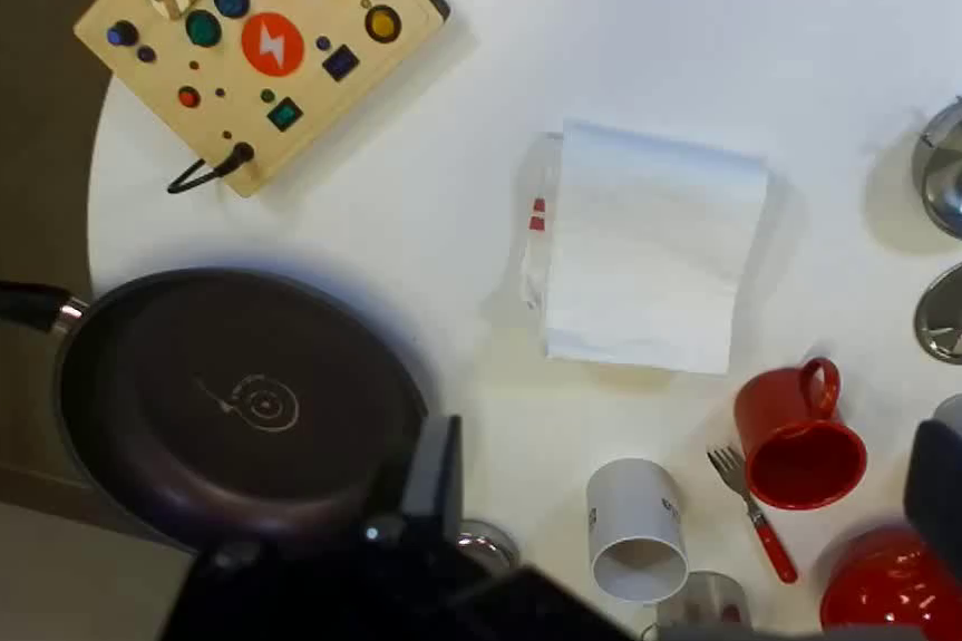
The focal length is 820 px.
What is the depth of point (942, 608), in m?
0.724
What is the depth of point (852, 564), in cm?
75.7
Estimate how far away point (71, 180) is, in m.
1.468
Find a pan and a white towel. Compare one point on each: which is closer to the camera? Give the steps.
Pan: pixel (237, 402), depth ≈ 72.1 cm
White towel: pixel (658, 207), depth ≈ 58.0 cm
Comparison: 58.0 < 72.1
Closer to the camera: white towel
